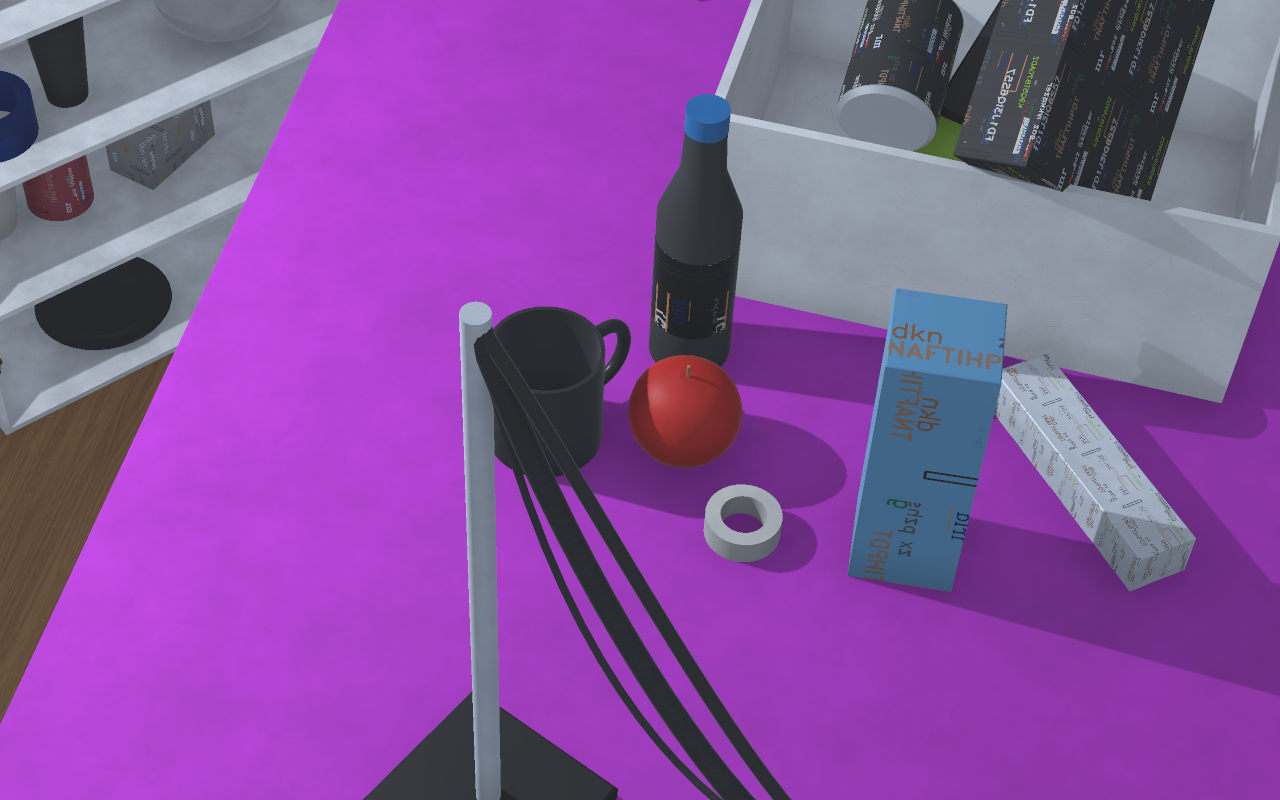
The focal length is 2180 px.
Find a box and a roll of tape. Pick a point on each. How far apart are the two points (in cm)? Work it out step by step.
Box: pixel (1092, 473), depth ~ 149.9 cm
Roll of tape: pixel (739, 541), depth ~ 147.0 cm
Difference across the image ~ 24.8 cm
Depth difference = 149.9 - 147.0 = 2.9 cm
Straight-line distance = sqrt(difference across the image**2 + depth difference**2) = sqrt(24.8**2 + 2.9**2) = 25.0 cm
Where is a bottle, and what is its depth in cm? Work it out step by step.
Location: (697, 242)
Opposite edges: (656, 225), (740, 232)
Size in pixels = sqrt((740 - 656)**2 + (232 - 225)**2) = 84 px
True size ~ 5.8 cm
Distance from the camera = focal length * true size / size in pixels = 2180 * 5.8 / 84 = 150.5 cm
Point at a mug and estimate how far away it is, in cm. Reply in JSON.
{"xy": [560, 363], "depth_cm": 155.1}
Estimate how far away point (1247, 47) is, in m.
1.717
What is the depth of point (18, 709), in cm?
138.3
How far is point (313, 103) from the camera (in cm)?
177.8
